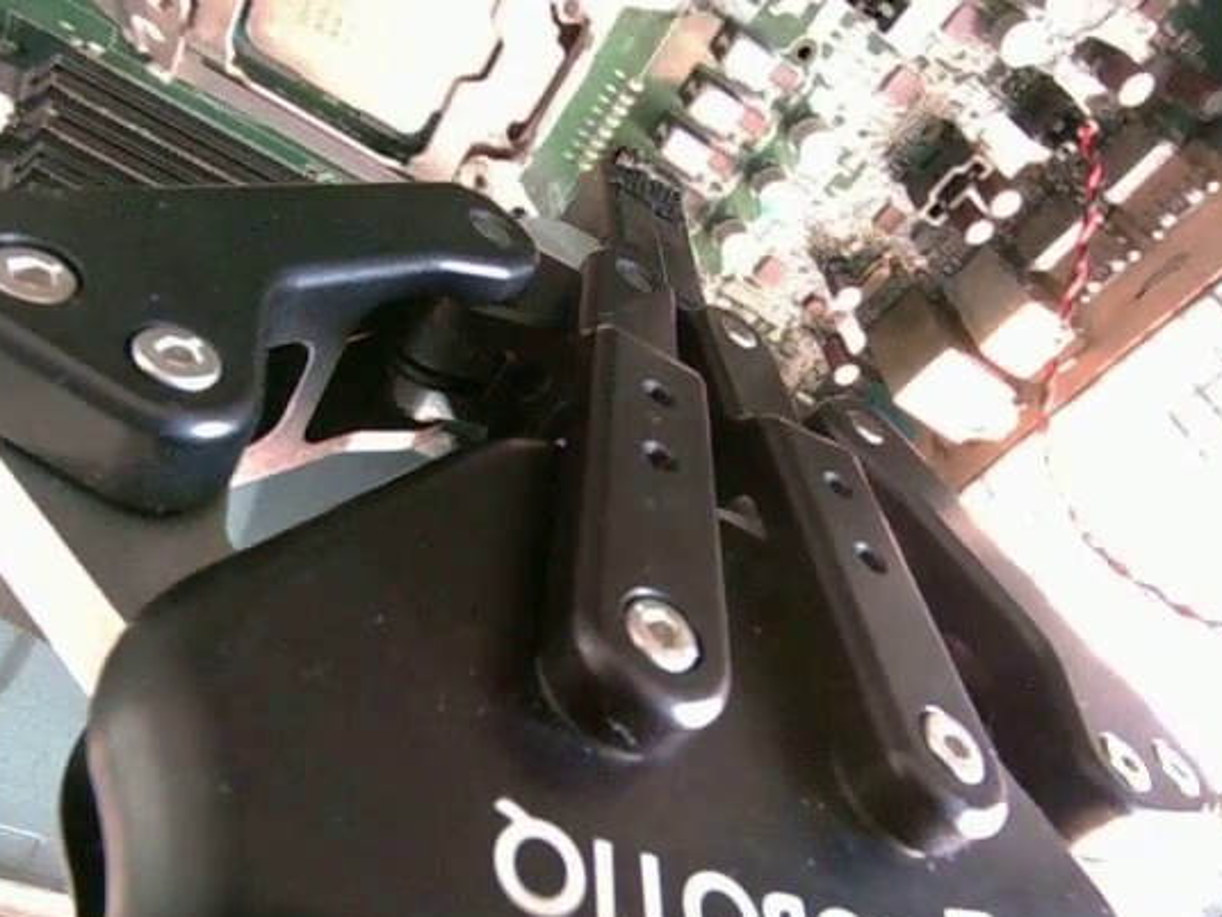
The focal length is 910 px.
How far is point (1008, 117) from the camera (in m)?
0.19
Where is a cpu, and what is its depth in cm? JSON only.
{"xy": [363, 42], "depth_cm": 17.4}
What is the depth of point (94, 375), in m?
0.07
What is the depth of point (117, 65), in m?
0.18
